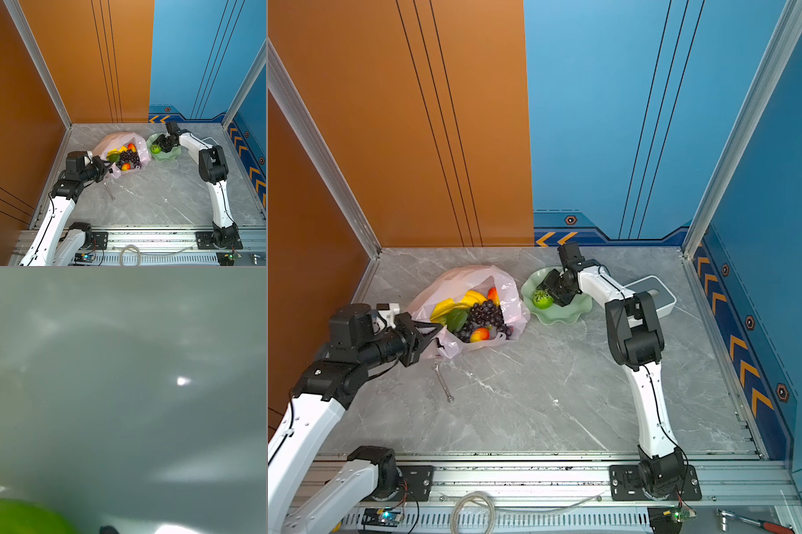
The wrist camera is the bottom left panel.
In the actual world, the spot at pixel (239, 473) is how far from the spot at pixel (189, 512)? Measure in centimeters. 1.7
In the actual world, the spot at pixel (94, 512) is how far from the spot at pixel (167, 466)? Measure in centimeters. 2.8
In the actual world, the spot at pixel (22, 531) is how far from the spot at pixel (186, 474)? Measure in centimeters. 4.7
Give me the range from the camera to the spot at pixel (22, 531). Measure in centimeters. 7.1
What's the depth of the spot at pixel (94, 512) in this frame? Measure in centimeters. 10.1
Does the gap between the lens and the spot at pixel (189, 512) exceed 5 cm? Yes.
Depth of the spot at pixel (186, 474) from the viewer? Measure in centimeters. 9.3
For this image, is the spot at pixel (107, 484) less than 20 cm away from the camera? Yes.
